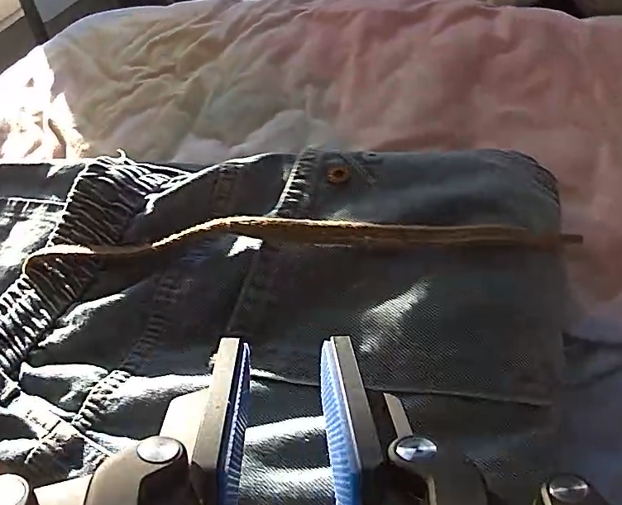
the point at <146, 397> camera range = 0.197 m
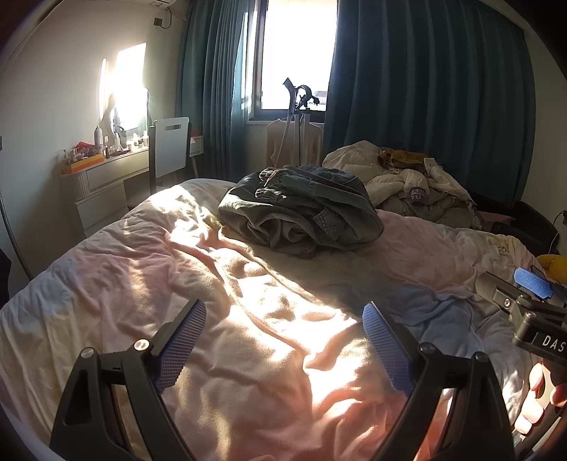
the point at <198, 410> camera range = 0.160 m
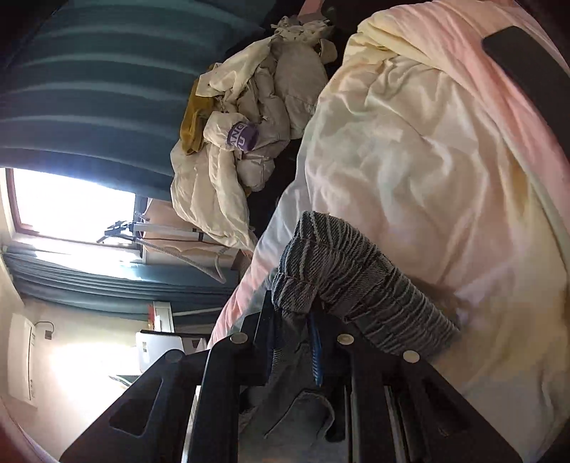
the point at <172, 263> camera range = 1.577 m
